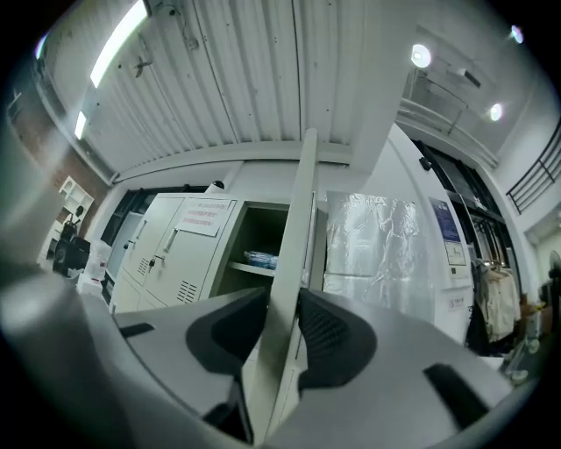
How far does the point at (272, 217) lie from the point of view of this shot (centimeters)? Roughly is fine.
Estimated at 51 cm.

How far does the point at (389, 189) lie from the point of view of this shot (centimeters)? Roughly is fine.
Estimated at 98 cm.

How far does the point at (202, 111) lie from the point of view of this shot (centimeters)? Roughly is fine.
Estimated at 105 cm.

